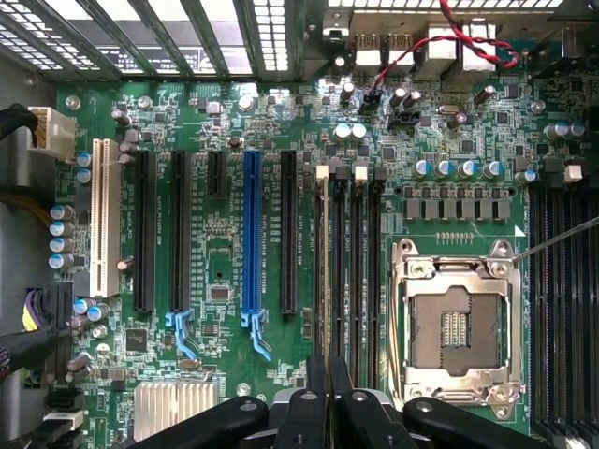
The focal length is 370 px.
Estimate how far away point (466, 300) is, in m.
0.210
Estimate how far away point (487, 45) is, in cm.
18.5
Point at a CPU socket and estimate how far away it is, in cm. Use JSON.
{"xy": [456, 323], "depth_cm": 21.0}
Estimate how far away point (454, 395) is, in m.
0.207
